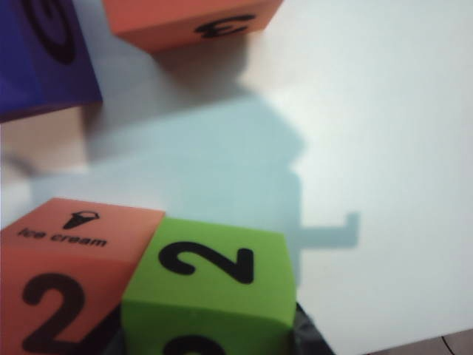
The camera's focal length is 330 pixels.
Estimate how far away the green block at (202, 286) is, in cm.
9.3
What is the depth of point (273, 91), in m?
0.147
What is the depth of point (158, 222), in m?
0.140
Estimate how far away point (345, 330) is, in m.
0.178
